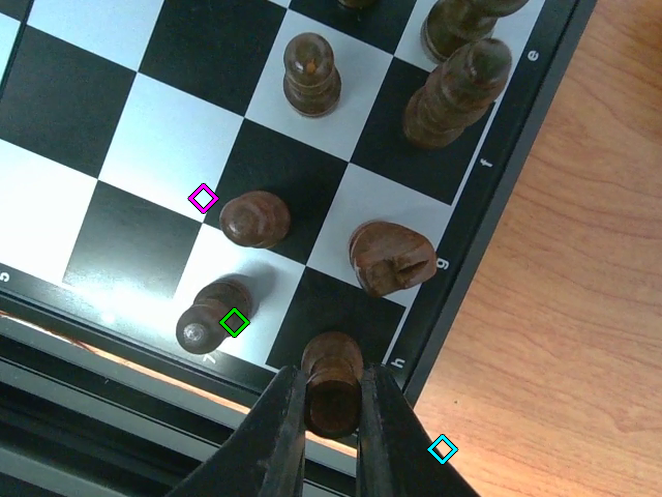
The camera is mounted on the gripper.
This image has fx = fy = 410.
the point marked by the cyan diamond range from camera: 14.0cm.
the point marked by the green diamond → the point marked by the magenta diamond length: 3.7cm.
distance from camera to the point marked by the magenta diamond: 11.4cm.
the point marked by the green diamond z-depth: 10.2cm.
